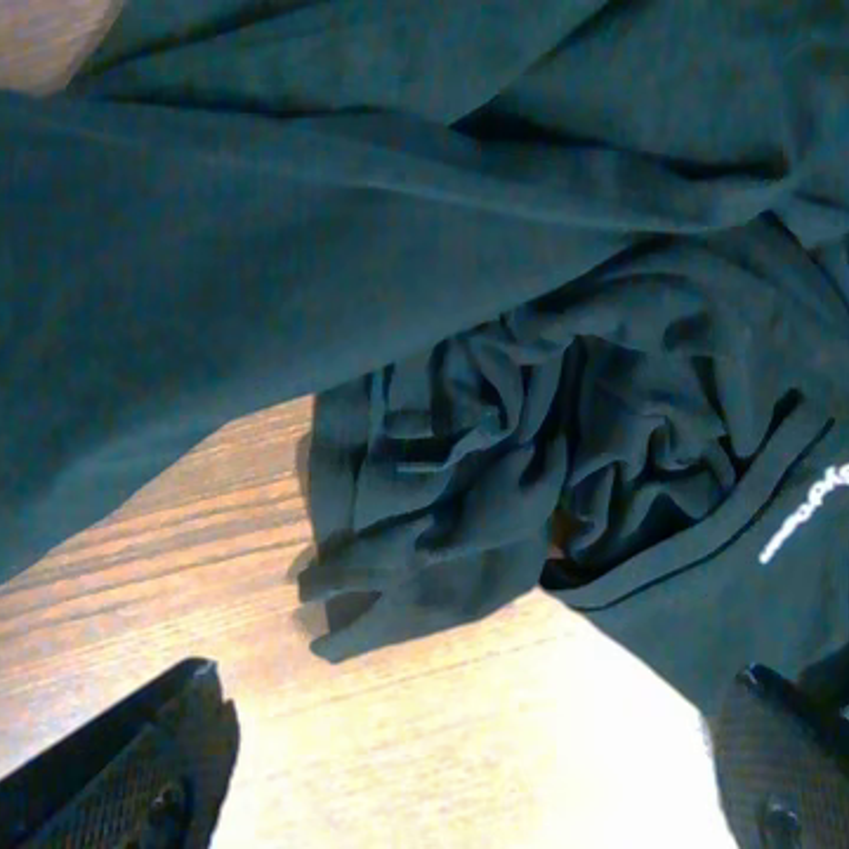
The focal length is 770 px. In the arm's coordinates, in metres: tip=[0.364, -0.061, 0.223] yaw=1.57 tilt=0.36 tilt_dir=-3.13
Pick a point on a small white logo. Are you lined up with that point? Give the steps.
Small white logo: pixel (814, 501)
Spot straight below the gripper: (478, 474)
Offset right in the picture ~ 0.125 m
Offset up in the picture ~ -0.007 m
Picture right, in the arm's axes = (cos(yaw), sin(yaw)) = (cos(1.57), sin(1.57)) = (0.001, 1.000)
Picture up, in the arm's axes = (-sin(yaw), cos(yaw)) = (-1.000, 0.001)
Move = offset right * picture right + offset up * picture up = 0.125 * (0.001, 1.000) + (-0.007) * (-1.000, 0.001) = (0.007, 0.125) m
Target = tip + move = (0.364, -0.061) + (0.007, 0.125) = (0.371, 0.064) m
Distance to move = sqrt(0.007**2 + 0.125**2) = 0.125 m
Lined up (within 0.02 m)? 0.125 >= 0.02, so no
